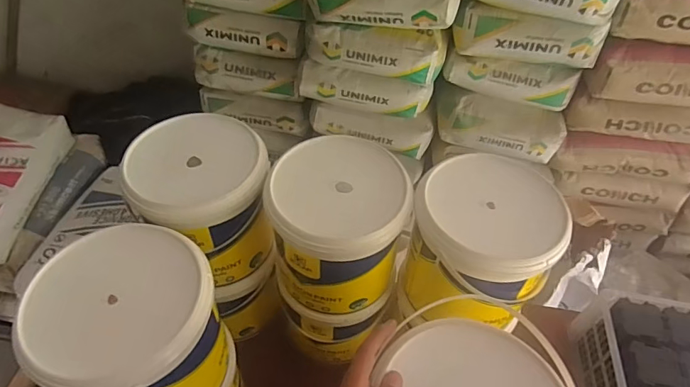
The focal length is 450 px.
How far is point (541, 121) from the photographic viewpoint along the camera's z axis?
1223 mm

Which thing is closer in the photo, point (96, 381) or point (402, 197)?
point (96, 381)

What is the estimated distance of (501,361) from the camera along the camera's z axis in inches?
16.31

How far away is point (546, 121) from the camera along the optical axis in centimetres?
122.2

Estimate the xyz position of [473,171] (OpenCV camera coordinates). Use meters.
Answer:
(0.163, -0.028, 0.570)

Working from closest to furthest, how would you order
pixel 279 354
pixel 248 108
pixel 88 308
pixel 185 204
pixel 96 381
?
pixel 96 381 → pixel 88 308 → pixel 185 204 → pixel 279 354 → pixel 248 108

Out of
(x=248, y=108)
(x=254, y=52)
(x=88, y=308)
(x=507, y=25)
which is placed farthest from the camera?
(x=248, y=108)

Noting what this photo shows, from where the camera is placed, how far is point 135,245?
47.9 centimetres

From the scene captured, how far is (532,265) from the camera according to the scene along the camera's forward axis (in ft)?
1.655

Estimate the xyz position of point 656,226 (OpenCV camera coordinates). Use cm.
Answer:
(100.3, 10.6, 144.2)

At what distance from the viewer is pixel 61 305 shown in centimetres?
43.6

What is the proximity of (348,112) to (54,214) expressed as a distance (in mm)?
1014

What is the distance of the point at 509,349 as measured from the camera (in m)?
0.419

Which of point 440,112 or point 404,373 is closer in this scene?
point 404,373

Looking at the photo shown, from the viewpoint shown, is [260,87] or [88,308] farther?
[260,87]

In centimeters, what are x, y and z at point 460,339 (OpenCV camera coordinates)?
(10.9, 13.8, 42.4)

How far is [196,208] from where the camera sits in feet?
1.794

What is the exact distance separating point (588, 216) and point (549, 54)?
1.312 ft

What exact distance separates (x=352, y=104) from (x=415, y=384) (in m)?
0.921

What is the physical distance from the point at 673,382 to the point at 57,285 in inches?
31.89

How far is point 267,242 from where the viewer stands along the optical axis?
0.686m

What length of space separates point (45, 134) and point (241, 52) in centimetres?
69.6

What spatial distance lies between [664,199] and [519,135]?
0.506m
